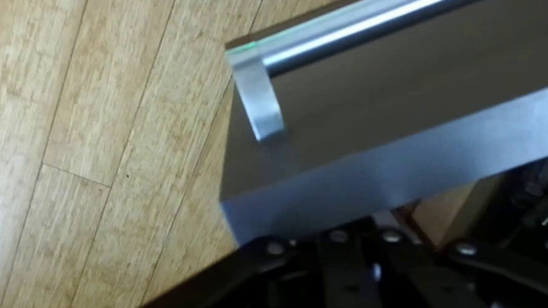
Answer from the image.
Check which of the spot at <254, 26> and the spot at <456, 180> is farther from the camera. My answer is the spot at <254, 26>.
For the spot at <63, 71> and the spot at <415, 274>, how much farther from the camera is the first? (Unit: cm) by 69.4 centimeters
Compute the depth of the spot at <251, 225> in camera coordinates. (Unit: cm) Estimated at 12.9 centimeters.
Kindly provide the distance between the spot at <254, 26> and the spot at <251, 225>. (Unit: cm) approx 70.6 centimeters
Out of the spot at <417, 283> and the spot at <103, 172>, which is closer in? The spot at <417, 283>, it seems.
